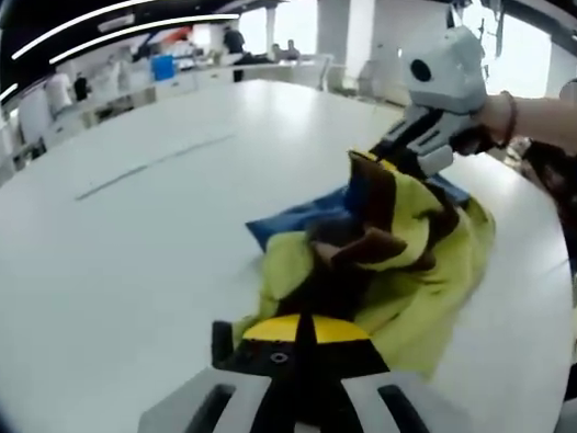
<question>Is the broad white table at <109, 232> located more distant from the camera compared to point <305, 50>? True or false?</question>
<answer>false</answer>
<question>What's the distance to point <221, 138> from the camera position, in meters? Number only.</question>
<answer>0.362</answer>
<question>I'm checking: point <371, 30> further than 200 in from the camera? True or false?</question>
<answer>false</answer>
